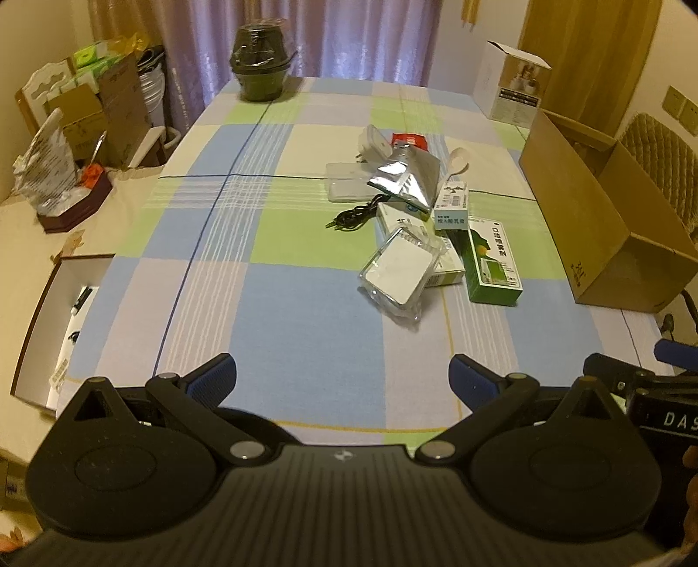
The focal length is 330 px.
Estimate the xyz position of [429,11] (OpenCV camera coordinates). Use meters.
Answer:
(0.407, -1.280, 1.131)

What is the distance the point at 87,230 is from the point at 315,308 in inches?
34.19

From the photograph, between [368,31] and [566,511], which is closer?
[566,511]

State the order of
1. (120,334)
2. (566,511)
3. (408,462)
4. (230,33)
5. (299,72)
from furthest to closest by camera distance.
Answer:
(299,72)
(230,33)
(120,334)
(408,462)
(566,511)

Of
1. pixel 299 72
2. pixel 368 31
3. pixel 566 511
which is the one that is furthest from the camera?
pixel 299 72

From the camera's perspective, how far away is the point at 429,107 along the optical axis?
0.666 meters

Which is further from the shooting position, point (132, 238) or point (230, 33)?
point (230, 33)

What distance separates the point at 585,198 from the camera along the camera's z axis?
33.7 centimetres

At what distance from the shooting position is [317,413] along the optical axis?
0.879ft

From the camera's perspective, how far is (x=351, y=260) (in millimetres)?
377

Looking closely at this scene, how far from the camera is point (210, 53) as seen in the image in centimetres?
123.6

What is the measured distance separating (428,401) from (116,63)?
4.641ft

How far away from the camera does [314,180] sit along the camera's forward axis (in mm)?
465

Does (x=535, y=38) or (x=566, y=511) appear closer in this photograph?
(x=566, y=511)

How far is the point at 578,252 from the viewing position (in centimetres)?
35.7

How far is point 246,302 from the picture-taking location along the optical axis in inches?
13.07

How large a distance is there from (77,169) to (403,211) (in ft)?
3.774

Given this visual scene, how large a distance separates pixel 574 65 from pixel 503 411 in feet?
3.505

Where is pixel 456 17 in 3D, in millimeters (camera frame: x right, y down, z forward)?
(453, -1061, 950)

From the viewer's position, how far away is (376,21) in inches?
47.38

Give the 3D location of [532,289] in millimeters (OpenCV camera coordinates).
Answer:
(239, 13, 367)

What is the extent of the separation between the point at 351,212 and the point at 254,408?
0.858 ft

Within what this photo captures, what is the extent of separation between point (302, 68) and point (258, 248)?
1458 millimetres
